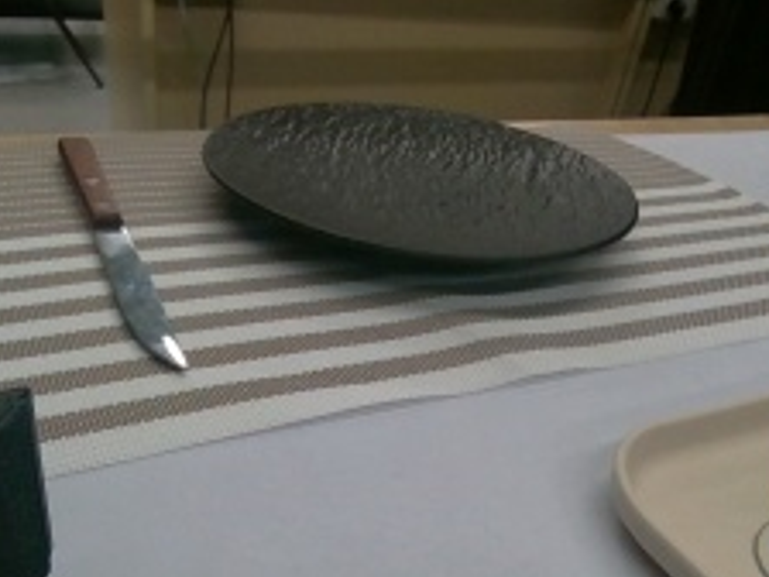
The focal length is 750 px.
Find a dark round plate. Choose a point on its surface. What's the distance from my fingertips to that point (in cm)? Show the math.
Where the fingertips would meet: at (399, 415), depth: about 11.2 cm
Dark round plate: at (420, 183), depth: about 38.3 cm
Ahead = object depth - fingertip depth = 38.3 - 11.2 = 27.1 cm
Right of the fingertips: about 3.5 cm
Down from the fingertips: about -11.4 cm
Straight-line distance = sqrt(ahead^2 + right^2 + down^2) = sqrt(27.1^2 + 3.5^2 + (-11.4)^2) = 29.6 cm
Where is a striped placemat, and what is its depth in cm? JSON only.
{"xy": [320, 338], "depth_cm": 26.6}
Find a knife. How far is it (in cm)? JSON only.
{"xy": [128, 276], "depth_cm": 28.0}
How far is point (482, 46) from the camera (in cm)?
169.9
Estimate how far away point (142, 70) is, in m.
1.49
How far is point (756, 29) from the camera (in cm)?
144.3
